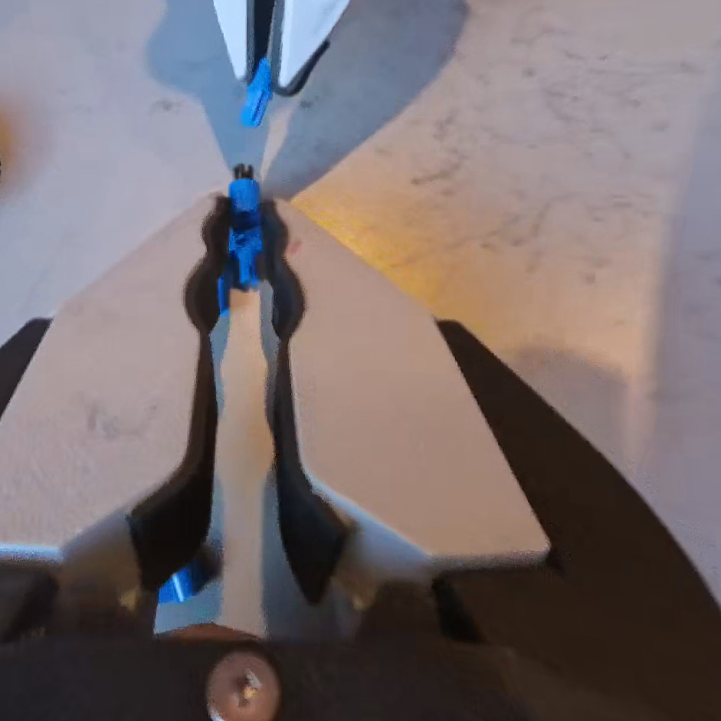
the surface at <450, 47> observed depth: 0.178 metres
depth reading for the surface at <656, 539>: 0.076 metres
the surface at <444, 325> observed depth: 0.099 metres
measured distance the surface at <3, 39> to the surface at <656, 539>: 0.203 metres
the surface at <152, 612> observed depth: 0.141 metres
